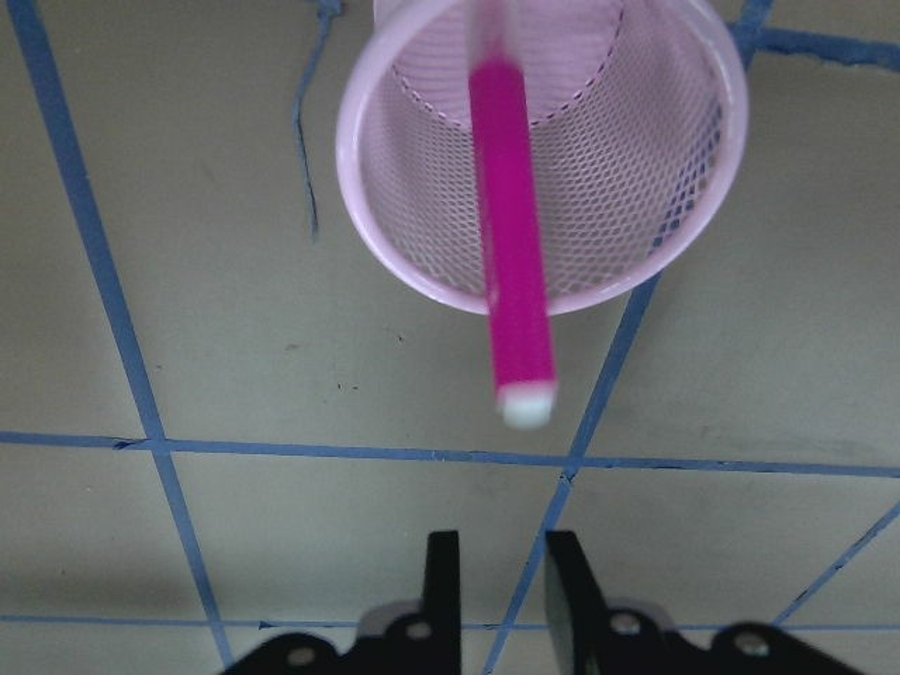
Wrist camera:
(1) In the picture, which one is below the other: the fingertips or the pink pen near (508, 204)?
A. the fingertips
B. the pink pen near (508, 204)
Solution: A.
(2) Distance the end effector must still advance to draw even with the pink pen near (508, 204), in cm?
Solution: 1.5 centimetres
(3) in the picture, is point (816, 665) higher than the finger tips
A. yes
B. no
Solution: B.
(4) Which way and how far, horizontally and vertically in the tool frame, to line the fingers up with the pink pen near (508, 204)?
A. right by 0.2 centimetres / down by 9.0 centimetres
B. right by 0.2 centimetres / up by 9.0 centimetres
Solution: B.
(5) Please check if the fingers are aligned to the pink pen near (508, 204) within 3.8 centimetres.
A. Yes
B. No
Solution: B.
